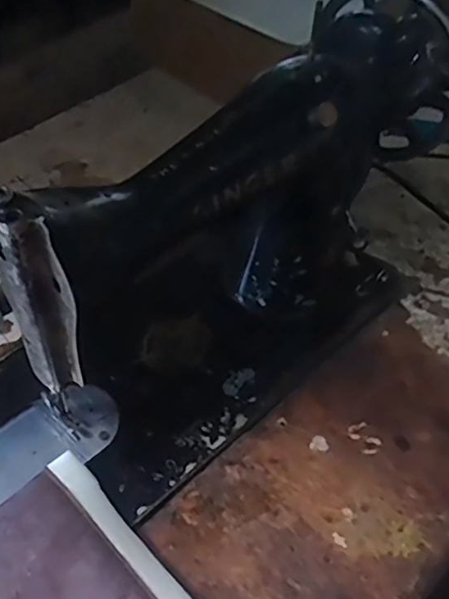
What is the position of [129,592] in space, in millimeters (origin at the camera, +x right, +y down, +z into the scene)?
(-55, 168, 345)

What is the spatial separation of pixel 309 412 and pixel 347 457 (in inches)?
1.67

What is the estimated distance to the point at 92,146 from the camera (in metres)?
0.663

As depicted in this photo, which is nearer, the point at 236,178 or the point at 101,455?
the point at 236,178

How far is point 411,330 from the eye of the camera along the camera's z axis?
507mm

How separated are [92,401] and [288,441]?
14.4cm

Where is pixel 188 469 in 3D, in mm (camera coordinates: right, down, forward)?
(-24, 116, 416)

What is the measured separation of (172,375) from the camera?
471mm

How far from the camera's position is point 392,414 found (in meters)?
0.449

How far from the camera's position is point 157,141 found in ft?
2.200

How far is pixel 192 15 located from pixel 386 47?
0.324m

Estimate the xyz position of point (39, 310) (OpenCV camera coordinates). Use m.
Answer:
(-0.102, 0.006, 0.338)

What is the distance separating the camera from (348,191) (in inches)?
17.80

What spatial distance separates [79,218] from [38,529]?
0.626 feet

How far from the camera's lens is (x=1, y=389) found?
451 mm

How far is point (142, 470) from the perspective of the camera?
413 millimetres

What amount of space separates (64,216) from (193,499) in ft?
0.676

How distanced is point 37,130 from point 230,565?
1.673ft

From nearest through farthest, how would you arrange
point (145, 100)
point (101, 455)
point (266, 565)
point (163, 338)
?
point (266, 565) → point (101, 455) → point (163, 338) → point (145, 100)

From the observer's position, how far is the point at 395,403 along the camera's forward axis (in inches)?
17.92

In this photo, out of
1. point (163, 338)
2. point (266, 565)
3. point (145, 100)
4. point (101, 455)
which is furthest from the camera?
point (145, 100)

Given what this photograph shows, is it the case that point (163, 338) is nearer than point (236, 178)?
No

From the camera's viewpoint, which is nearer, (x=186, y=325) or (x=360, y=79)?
(x=360, y=79)
